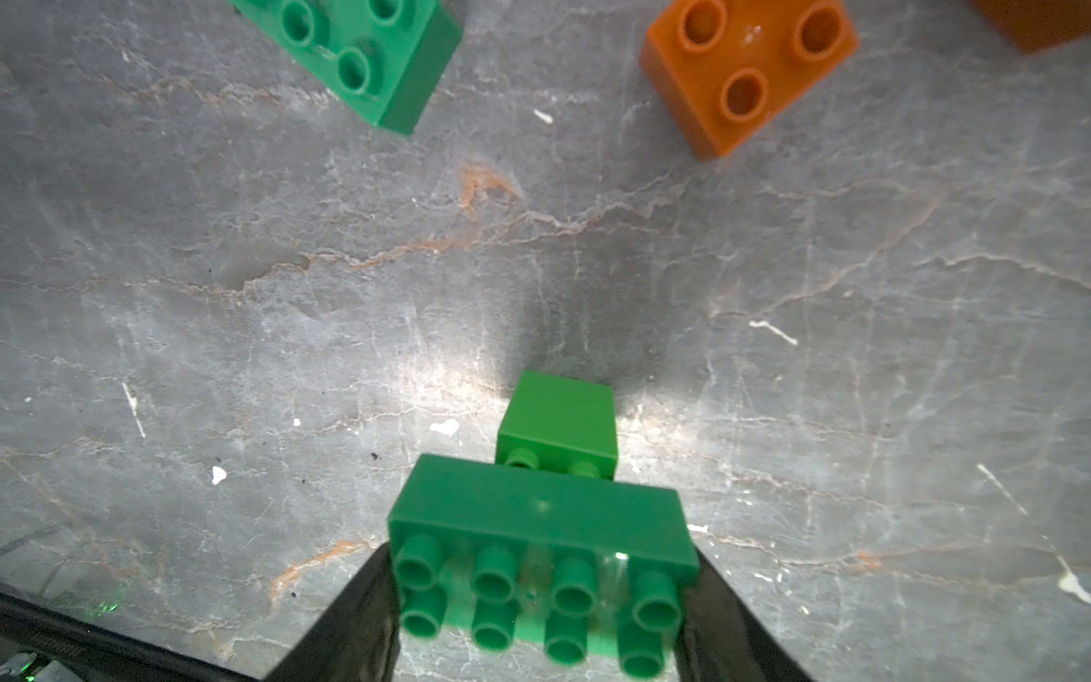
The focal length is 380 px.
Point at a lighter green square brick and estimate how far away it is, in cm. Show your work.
Position in the image: (558, 419)
Endpoints: (504, 415), (616, 433)
Size in pixels = sqrt((616 - 504)**2 + (433 - 415)**2) = 113 px
Physical size ~ 3.1 cm
Depth = focal length * physical size / size in pixels = 380 * 3.1 / 113 = 10.4 cm
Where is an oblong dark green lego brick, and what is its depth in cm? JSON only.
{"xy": [544, 518], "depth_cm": 8.1}
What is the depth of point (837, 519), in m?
0.133
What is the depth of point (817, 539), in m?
0.137
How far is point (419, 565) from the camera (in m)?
0.081
